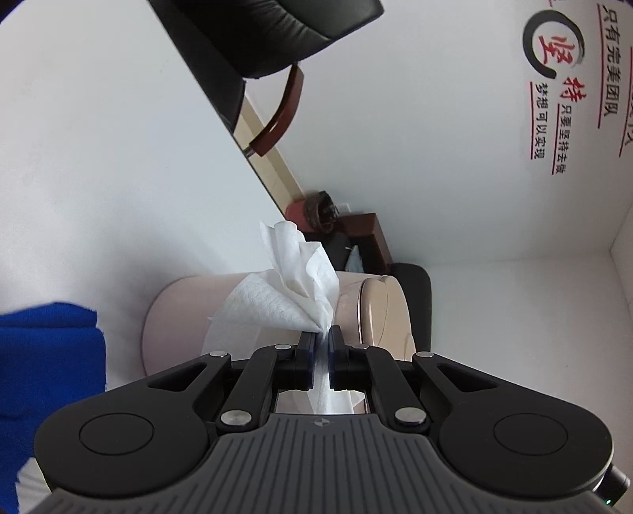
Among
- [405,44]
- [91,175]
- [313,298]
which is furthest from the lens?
[405,44]

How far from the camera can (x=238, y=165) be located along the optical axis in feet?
1.319

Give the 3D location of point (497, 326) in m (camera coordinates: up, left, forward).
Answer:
(-0.481, -1.283, 1.900)

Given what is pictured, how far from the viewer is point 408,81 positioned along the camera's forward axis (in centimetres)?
123.3

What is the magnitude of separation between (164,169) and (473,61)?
144.7cm

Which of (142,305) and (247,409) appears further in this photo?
(142,305)

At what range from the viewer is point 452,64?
43.17 inches

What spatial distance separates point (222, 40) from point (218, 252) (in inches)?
30.48

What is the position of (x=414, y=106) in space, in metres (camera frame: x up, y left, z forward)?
(0.801, -0.467, 1.342)

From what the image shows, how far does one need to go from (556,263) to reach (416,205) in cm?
137.4

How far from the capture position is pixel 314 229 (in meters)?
1.910

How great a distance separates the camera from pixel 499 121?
1.267m

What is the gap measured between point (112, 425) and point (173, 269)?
268 mm

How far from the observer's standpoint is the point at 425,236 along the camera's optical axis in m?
2.120

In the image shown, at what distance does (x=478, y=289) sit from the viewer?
2121 mm

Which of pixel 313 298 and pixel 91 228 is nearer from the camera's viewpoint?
pixel 313 298

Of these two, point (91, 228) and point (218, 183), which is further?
point (218, 183)

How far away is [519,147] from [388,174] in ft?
2.735

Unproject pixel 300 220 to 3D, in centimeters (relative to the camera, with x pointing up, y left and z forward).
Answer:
(26.7, 15.5, 189.4)

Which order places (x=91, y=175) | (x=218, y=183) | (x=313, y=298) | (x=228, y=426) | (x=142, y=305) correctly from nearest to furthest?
(x=228, y=426), (x=313, y=298), (x=91, y=175), (x=142, y=305), (x=218, y=183)

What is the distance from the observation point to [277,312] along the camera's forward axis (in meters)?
0.145

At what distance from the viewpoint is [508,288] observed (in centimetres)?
201.5

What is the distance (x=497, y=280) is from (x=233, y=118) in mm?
2180
